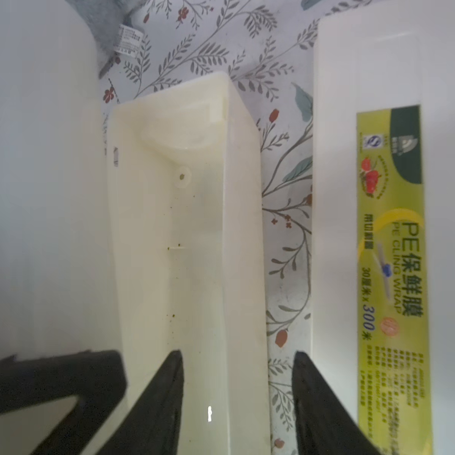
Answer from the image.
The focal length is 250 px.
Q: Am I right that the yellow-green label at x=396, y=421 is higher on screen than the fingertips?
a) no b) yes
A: a
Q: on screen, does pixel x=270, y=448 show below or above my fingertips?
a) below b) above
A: a
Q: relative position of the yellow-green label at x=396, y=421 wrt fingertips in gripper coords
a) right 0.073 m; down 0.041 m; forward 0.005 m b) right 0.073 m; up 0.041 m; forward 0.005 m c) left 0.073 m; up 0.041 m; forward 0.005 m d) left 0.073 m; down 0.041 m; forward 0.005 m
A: a
